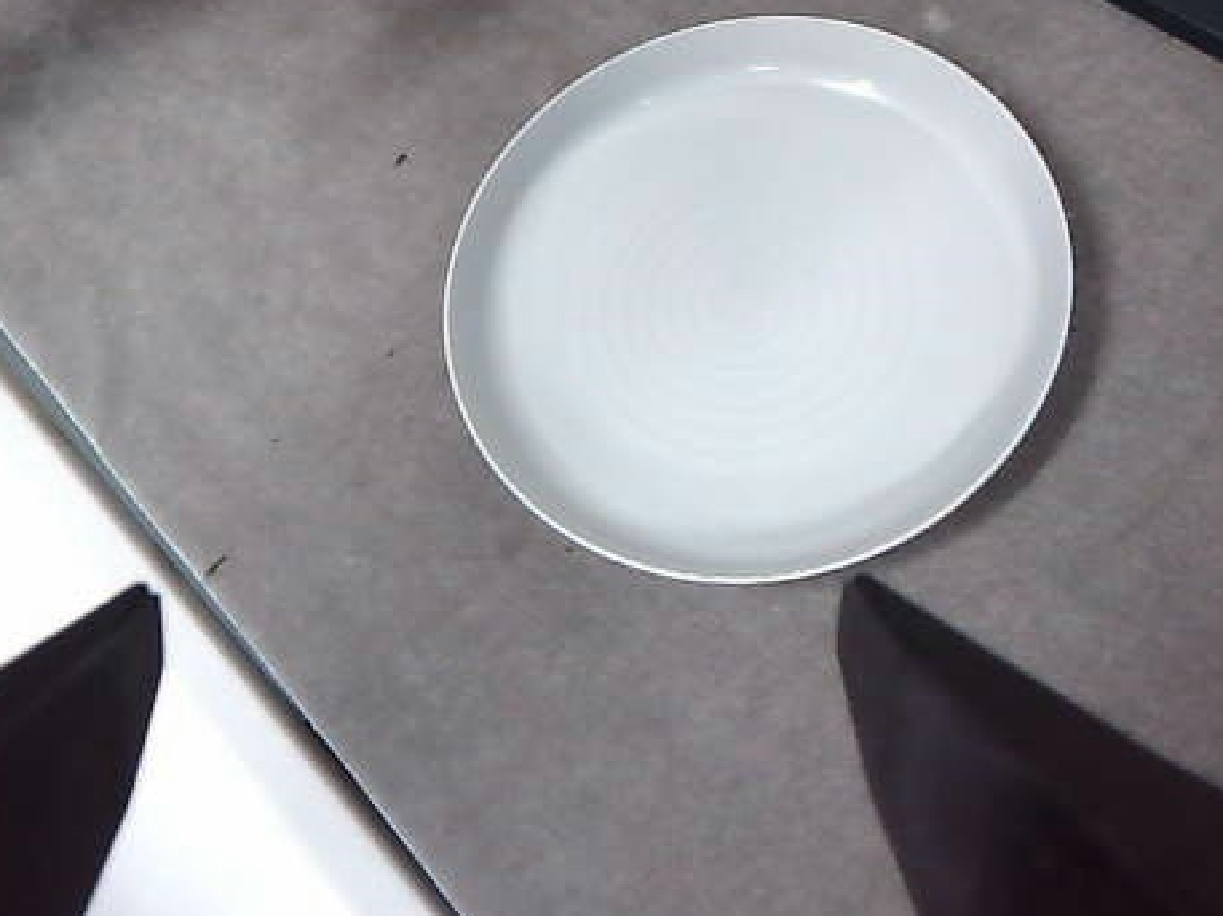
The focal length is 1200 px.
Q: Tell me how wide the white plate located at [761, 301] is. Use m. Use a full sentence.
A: The estimated width of the white plate located at [761, 301] is 0.186 meters.
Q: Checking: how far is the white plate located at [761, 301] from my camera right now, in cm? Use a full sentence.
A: From the viewpoint of this photo, the white plate located at [761, 301] is 37.2 centimeters away.
